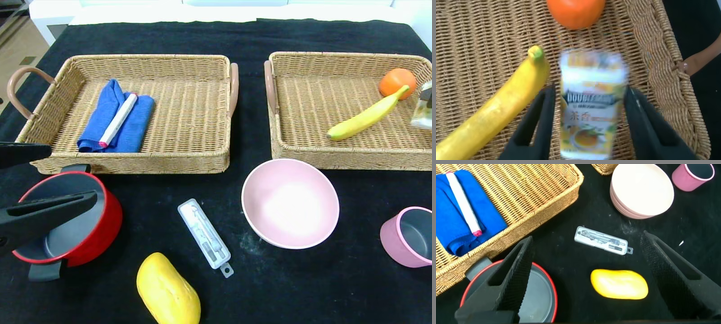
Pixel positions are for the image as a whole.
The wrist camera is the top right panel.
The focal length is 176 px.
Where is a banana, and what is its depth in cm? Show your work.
Pixel: (480, 135)
Opposite edges: (471, 116), (493, 137)
Apparent size = sqrt((493 - 471)^2 + (137 - 116)^2) = 30 px
Actual size ≈ 3.3 cm
Depth = focal length * actual size / apparent size = 176 * 3.3 / 30 = 19.4 cm
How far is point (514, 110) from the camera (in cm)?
19.7
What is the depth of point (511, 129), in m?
0.226
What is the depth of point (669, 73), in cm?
19.4
